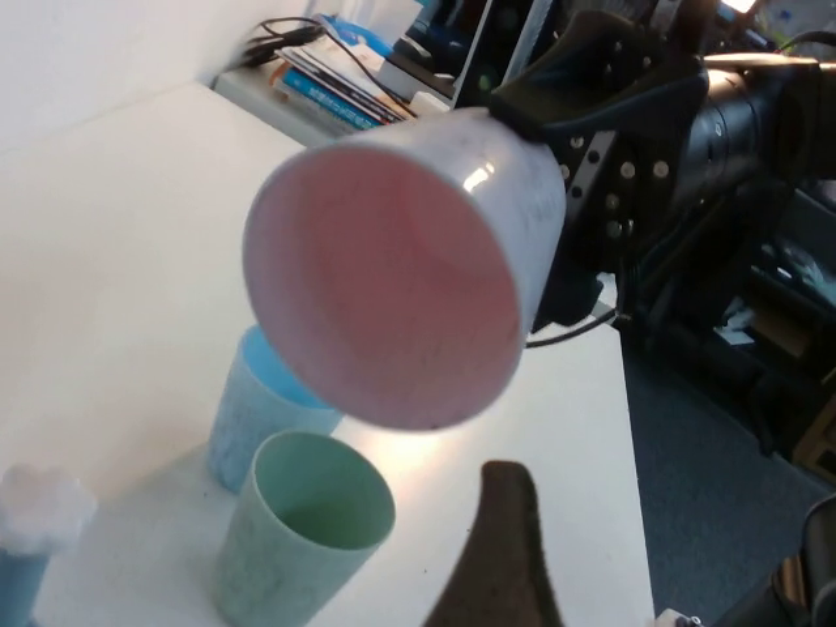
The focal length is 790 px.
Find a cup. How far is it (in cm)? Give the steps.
Pixel: (315, 512)
Opposite edges: (234, 513), (362, 562)
Size in the image = √((362 - 234)² + (562 - 513)²) = 137 px
True size ≈ 7.2 cm
Distance = focal length · true size / size in the image = 790 · 7.2 / 137 = 41.5 cm
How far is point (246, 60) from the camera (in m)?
1.200
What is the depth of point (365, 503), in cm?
43.7
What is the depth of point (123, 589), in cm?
41.3
